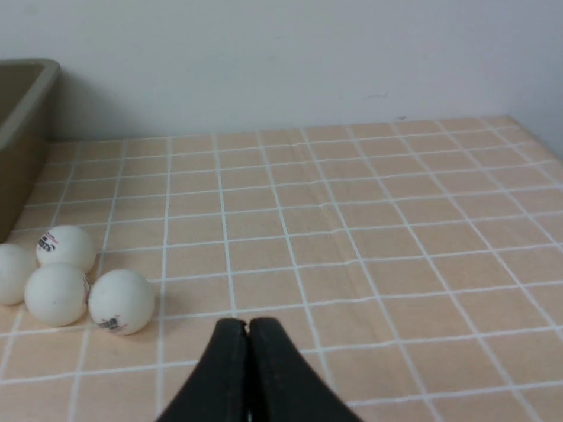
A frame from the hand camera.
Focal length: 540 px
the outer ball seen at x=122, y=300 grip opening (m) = 0.041
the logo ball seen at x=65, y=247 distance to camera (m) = 0.367
